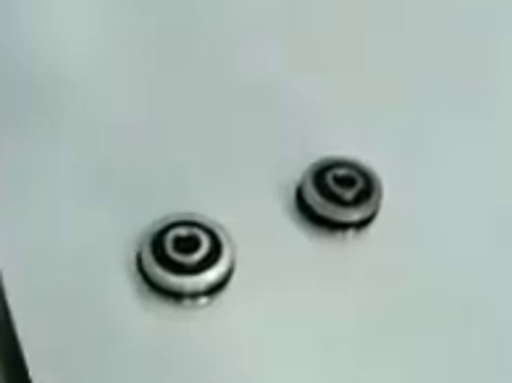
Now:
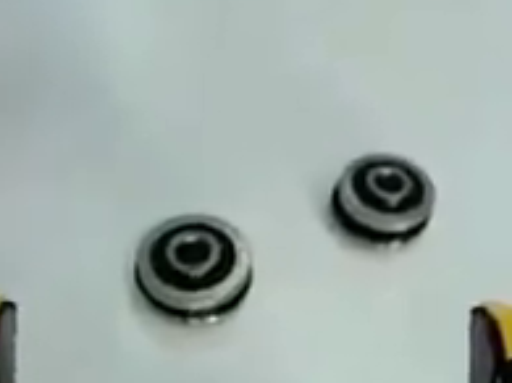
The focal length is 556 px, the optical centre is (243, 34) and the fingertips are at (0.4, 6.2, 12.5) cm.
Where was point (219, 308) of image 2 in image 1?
[208, 291]
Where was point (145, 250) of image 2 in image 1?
[146, 241]
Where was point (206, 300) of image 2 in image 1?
[198, 284]
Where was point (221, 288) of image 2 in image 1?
[210, 274]
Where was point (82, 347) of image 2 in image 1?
[91, 327]
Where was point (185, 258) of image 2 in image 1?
[179, 248]
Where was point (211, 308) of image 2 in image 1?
[202, 291]
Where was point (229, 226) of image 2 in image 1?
[215, 223]
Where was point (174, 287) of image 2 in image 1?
[171, 273]
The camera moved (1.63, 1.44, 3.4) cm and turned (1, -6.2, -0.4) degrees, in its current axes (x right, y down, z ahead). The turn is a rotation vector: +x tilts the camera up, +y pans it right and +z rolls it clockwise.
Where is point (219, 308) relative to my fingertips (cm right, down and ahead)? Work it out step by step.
Match in image 1: (208, 291)
Lens distortion: significant, but it mostly cancels in the depth
With the camera's turn undone = (208, 291) rotated by (-1, 6.2, 0.4) degrees = (266, 303)
Disparity in x = 266 - 219 = 47 px
Pixels from centre = 266 - 243 = 23 px
Depth = (focal length · move right - pixels from centre · move ahead) / disparity = (556 · 1.63 - 23 · 3.4) / 47 = (906.28 - 78.2) / 47 = 828.08 / 47 = 17.6 cm
Right of the camera ≈ -0.8 cm
Down from the camera ≈ 9.5 cm
Offset = (right, down, depth) - fingertips = (-0.8, 9.5, 17.6) - (0.4, 6.2, 12.5) = (-1.2, 3.3, 5.1) cm
If I closed now, would that point be between the fingertips? no
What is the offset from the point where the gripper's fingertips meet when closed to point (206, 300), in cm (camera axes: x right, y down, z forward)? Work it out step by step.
Match in image 1: (198, 284)
Lens distortion: significant, but it mostly cancels in the depth
With the camera's turn undone = (198, 284) rotated by (-1, 6.2, 0.4) degrees = (256, 295)
Disparity in x = 256 - 206 = 50 px
Pixels from centre = 256 - 243 = 13 px
Depth = (focal length · move right - pixels from centre · move ahead) / disparity = (556 · 1.63 - 13 · 3.4) / 50 = (906.28 - 44.2) / 50 = 862.08 / 50 = 17.2 cm
Right of the camera ≈ -1.3 cm
Down from the camera ≈ 9.0 cm
Offset = (right, down, depth) - fingertips = (-1.3, 9.0, 17.2) - (0.4, 6.2, 12.5) = (-1.7, 2.8, 4.7) cm
If I closed now, would that point be between the fingertips? no
